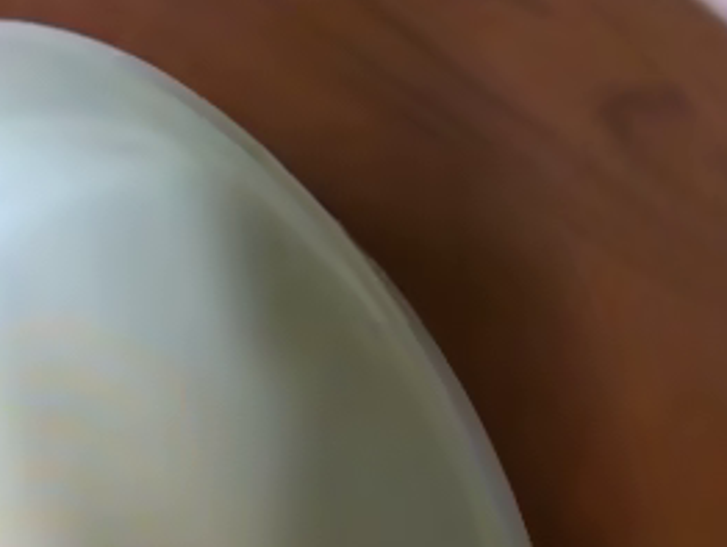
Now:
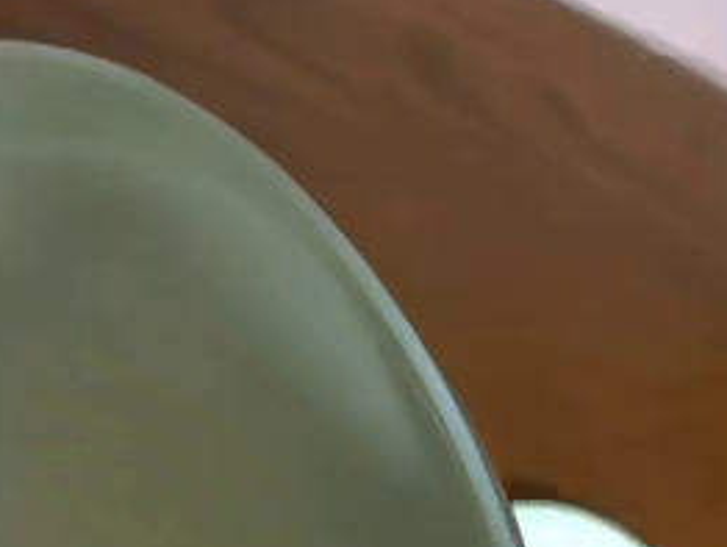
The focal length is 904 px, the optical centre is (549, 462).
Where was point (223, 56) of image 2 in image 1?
[599, 159]
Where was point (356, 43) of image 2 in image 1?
[712, 167]
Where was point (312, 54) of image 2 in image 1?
[672, 171]
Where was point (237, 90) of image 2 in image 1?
[604, 191]
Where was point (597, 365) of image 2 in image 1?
out of view
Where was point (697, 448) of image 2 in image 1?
out of view
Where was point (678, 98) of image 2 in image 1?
out of view
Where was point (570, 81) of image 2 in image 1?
out of view
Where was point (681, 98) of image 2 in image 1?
out of view
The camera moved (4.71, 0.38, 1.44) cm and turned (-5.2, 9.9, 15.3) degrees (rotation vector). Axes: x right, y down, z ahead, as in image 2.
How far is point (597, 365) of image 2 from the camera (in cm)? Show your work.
Match in image 1: out of view, so can't triangulate
Depth ~ 43.8 cm
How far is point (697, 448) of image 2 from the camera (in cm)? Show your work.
Match in image 1: out of view, so can't triangulate
Depth ~ 46.5 cm
